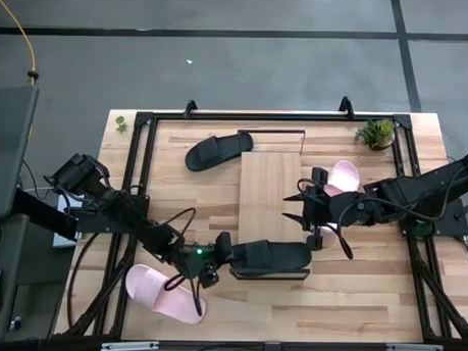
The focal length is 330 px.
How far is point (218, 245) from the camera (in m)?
0.85
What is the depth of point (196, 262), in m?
0.77
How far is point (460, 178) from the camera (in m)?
0.62
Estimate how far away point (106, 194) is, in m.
0.68
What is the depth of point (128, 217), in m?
0.72
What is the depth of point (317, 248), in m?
0.69
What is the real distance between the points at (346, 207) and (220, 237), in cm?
38.6
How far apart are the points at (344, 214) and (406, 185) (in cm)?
14.8
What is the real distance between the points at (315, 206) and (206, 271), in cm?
35.7
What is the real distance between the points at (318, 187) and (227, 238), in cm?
28.8
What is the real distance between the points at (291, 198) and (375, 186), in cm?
19.0
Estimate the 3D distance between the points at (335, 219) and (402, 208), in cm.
12.9
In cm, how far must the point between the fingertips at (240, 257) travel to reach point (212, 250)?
10.2
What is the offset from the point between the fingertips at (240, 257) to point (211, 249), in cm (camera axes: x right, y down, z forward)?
-7.2, -4.0, -6.4
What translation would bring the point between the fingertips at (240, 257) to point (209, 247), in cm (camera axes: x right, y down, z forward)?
-7.9, -4.4, -6.0
